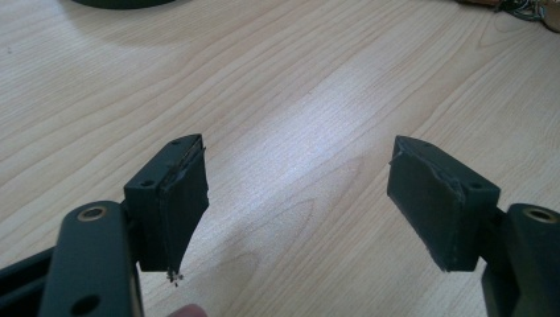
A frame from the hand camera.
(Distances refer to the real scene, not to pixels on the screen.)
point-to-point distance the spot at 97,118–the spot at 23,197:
5.5 centimeters
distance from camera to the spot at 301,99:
18.3 centimeters
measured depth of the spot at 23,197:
14.7 centimeters
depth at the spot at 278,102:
18.2 centimeters
